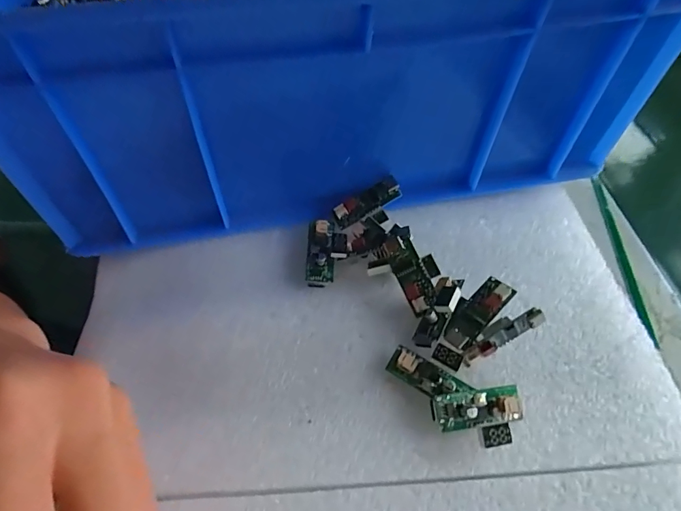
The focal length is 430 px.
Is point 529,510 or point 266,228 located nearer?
point 529,510

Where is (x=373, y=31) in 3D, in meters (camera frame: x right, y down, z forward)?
(0.012, -0.084, 0.161)

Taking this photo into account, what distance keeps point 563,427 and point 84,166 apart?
23.4 cm

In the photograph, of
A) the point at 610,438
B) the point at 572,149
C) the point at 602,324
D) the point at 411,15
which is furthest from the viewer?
the point at 572,149

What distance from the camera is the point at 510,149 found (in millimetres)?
248

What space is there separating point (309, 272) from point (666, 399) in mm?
167

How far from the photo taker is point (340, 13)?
0.489 feet

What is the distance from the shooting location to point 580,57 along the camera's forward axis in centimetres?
20.1

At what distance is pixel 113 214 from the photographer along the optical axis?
0.686 feet

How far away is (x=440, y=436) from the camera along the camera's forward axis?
177 mm

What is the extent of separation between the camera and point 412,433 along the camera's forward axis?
0.584ft

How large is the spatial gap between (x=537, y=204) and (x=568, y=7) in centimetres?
11.4

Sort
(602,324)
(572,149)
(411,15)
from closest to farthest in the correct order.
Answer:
(411,15) → (602,324) → (572,149)

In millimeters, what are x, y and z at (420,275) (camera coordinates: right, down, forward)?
(38, 10, 207)

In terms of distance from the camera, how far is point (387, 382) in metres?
0.190

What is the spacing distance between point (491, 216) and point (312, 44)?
0.146 meters

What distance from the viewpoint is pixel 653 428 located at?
183 millimetres

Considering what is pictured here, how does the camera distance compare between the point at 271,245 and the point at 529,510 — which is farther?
the point at 271,245

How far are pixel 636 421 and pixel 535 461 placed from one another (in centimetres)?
4.9

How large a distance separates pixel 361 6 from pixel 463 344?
0.456 feet

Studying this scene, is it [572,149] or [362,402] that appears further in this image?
[572,149]

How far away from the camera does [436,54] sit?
175 mm

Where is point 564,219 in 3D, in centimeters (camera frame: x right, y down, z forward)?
(12.8, -2.1, 25.2)
